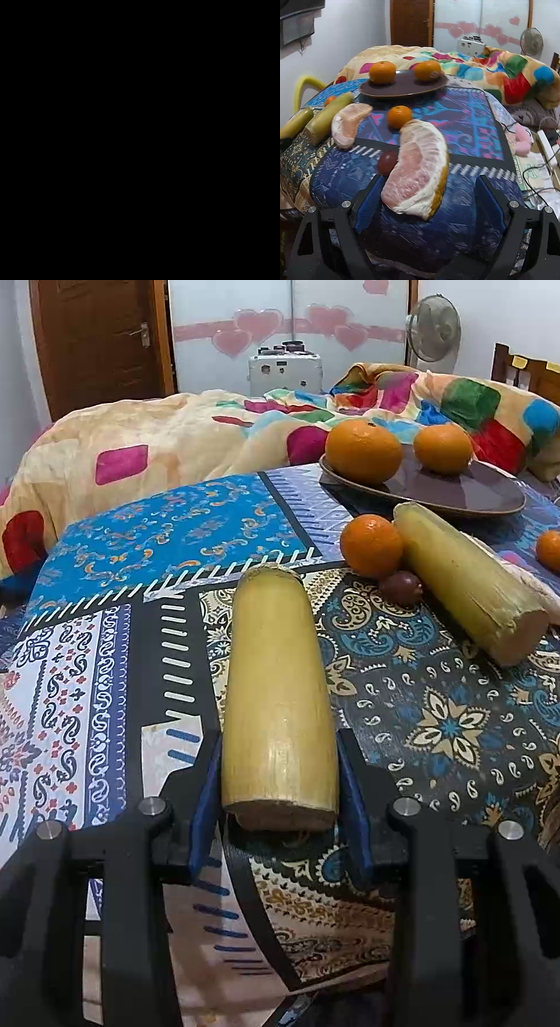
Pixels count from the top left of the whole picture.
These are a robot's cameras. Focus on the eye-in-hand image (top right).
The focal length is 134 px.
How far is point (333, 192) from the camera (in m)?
0.105
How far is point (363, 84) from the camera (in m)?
0.264
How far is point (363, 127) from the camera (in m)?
0.177
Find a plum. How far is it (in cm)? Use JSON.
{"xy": [387, 164], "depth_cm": 11.8}
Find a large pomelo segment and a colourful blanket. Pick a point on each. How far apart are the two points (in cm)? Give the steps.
Large pomelo segment: at (418, 165), depth ≈ 10.7 cm
Colourful blanket: at (498, 66), depth ≈ 59.1 cm
Difference in the image plane ≈ 59.9 cm
Depth difference = 59.1 - 10.7 = 48.4 cm
Straight-line distance = sqrt(difference in the image plane^2 + depth difference^2) = sqrt(59.9^2 + 48.4^2) = 77.0 cm
